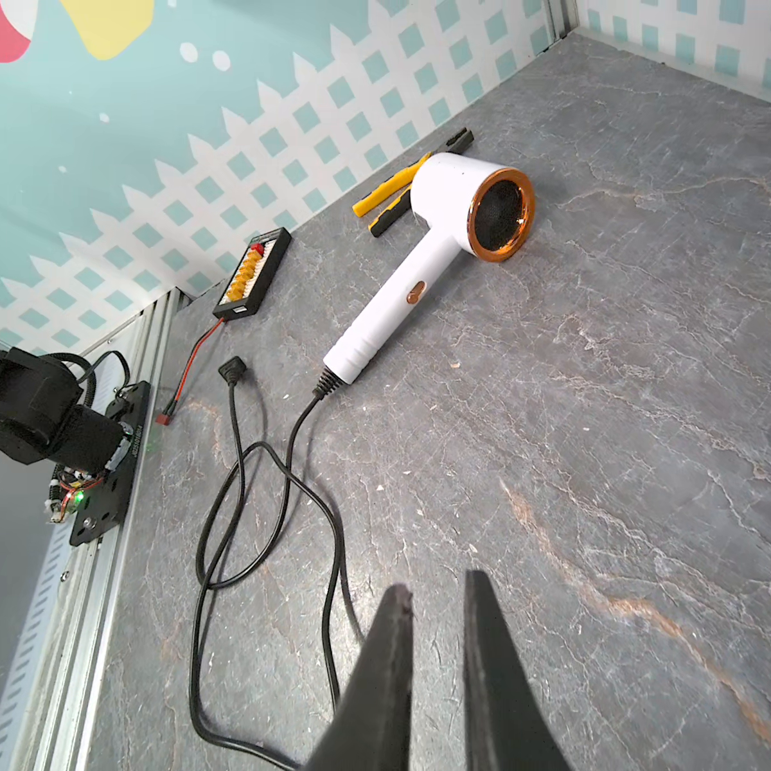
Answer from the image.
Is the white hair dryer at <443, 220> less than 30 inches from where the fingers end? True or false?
True.
